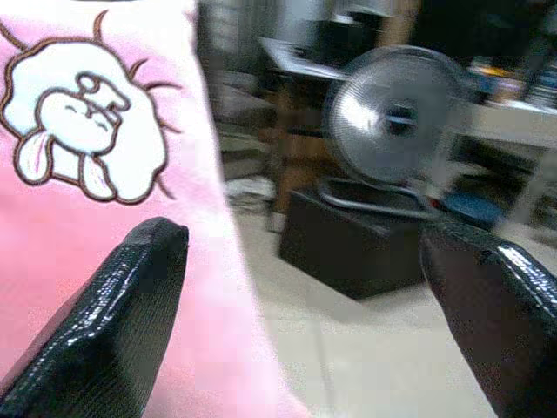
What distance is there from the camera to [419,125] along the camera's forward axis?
1091 mm

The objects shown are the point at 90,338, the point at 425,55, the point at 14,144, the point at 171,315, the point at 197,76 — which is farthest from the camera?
the point at 425,55

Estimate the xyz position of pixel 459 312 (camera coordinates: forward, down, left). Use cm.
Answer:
(8.9, 2.6, -4.6)

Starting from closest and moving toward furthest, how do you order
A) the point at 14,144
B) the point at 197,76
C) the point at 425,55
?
the point at 14,144 → the point at 197,76 → the point at 425,55

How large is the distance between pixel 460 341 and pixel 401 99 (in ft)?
3.625

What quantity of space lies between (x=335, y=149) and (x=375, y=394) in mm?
710

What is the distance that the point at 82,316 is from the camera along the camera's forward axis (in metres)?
0.062

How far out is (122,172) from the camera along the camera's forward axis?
17.4cm

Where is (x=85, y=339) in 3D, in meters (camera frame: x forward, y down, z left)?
(0.060, 0.022, 0.033)

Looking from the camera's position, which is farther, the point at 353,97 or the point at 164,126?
the point at 353,97

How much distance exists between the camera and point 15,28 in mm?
158

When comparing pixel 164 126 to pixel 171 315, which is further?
pixel 164 126

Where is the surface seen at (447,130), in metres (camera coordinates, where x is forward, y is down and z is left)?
(1.086, -0.237, -0.523)

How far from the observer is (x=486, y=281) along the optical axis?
7.4cm

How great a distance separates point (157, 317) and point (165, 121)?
13.1 centimetres

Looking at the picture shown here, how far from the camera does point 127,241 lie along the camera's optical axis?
8.1 cm

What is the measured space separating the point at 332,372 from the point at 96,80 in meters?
0.961

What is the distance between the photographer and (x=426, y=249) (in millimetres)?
104

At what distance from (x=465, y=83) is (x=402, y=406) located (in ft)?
3.064

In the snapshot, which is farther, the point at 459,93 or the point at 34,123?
the point at 459,93

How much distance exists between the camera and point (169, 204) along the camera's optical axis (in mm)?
186

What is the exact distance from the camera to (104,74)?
0.560 feet
